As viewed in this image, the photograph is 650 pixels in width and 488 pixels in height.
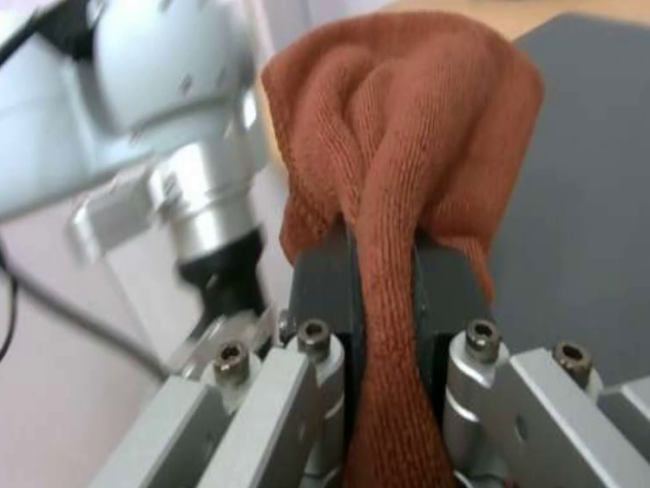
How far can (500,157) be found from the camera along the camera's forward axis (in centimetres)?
15.1

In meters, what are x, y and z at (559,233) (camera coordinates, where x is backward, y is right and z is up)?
(-0.317, 0.180, 0.006)

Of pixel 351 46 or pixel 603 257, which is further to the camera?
pixel 603 257

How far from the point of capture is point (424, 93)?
0.137 m

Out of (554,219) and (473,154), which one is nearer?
(473,154)

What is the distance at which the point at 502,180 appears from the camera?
5.87 inches

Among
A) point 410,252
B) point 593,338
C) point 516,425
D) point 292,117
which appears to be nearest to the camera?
point 516,425

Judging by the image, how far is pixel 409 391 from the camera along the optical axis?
9.8 cm

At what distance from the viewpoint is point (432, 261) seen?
0.368 feet

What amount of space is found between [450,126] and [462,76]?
0.74 inches

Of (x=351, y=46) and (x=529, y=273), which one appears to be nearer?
(x=351, y=46)

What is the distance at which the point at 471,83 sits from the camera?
0.146m

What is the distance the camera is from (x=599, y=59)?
0.467 meters

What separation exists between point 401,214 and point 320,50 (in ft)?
0.244

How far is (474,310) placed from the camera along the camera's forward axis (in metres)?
0.098

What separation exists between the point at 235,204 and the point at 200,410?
28.1cm

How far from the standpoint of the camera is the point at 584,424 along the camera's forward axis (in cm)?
6.6

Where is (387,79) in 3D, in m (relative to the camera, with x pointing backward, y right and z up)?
(-0.151, 0.023, 0.045)

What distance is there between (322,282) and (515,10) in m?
0.717

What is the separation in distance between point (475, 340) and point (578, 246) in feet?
0.875

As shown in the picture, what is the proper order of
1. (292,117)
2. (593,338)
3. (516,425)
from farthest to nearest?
(593,338)
(292,117)
(516,425)

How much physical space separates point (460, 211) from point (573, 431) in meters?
0.081

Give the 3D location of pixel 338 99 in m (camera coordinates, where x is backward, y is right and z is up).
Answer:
(-0.150, 0.005, 0.039)
